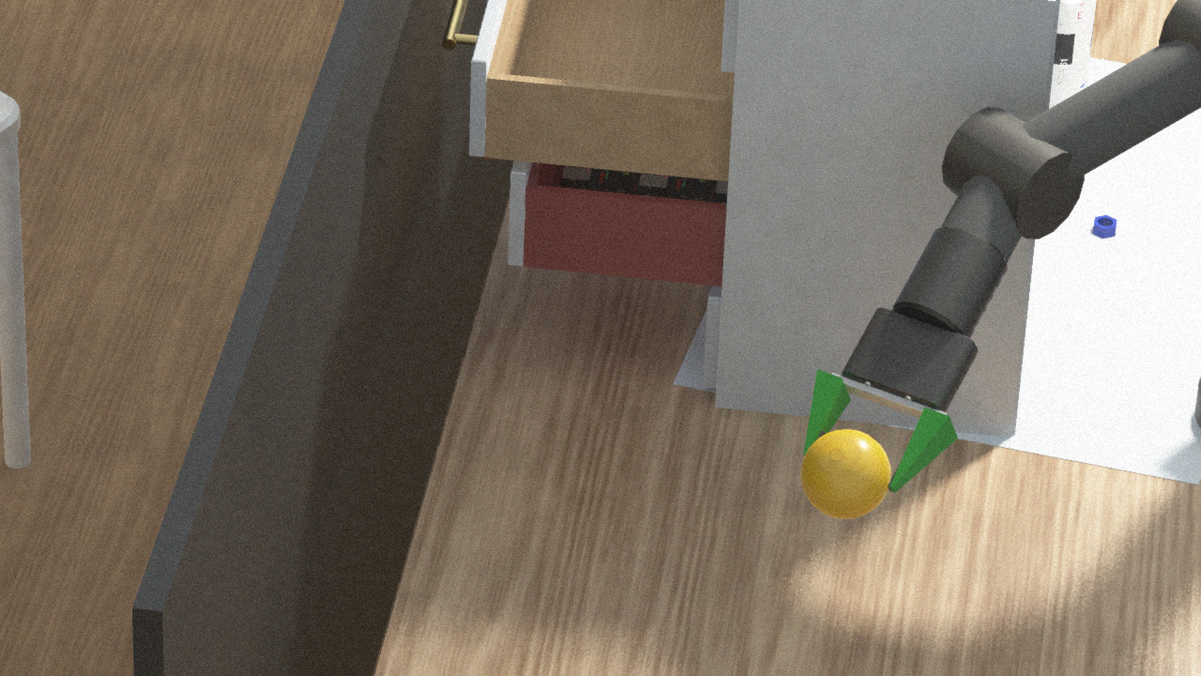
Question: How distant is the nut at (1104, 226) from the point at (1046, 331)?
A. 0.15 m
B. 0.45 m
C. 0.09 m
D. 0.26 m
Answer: A.

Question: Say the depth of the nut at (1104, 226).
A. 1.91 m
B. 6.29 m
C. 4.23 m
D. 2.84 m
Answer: C.

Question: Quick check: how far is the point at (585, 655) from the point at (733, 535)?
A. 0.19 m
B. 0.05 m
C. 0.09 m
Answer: A.

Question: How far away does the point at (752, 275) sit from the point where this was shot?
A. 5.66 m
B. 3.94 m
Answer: B.

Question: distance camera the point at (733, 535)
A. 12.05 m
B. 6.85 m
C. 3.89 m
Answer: C.

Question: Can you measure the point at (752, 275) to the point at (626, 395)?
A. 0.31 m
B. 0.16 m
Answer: B.

